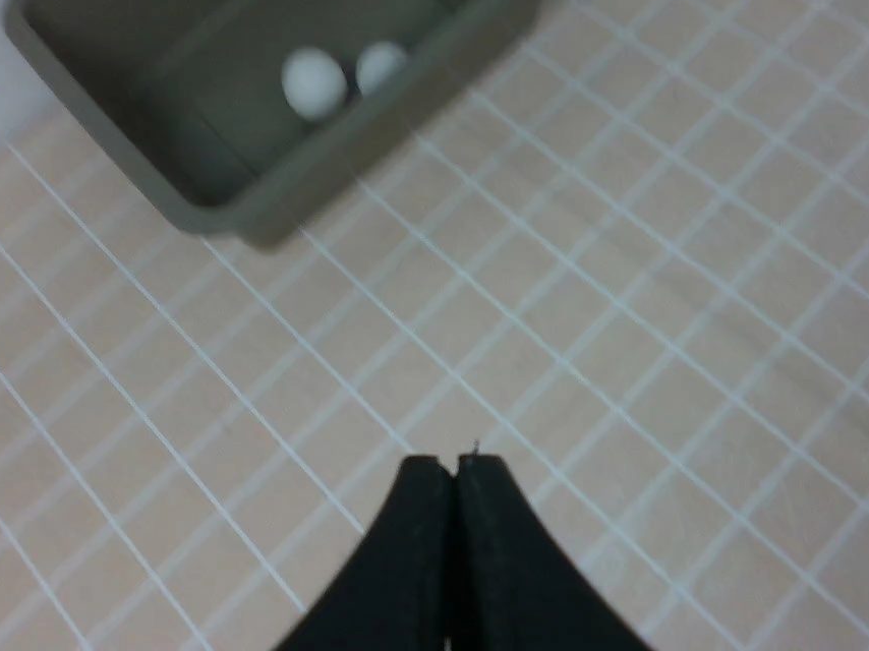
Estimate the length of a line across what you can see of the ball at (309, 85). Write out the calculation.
True size ≈ 4.0 cm
Edge pixels: (290, 105), (335, 60)
Size in pixels = √((335 - 290)² + (105 - 60)²) = 64 px
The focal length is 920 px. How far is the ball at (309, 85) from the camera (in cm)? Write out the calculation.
Distance from the camera = focal length · true size / size in pixels = 920 · 4.0 / 64 = 57.5 cm
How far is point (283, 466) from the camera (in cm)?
51.2
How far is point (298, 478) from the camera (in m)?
0.507
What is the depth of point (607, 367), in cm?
51.0
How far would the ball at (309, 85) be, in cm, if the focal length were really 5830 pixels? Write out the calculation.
Distance from the camera = focal length · true size / size in pixels = 5830 · 4.0 / 64 = 364.4 cm
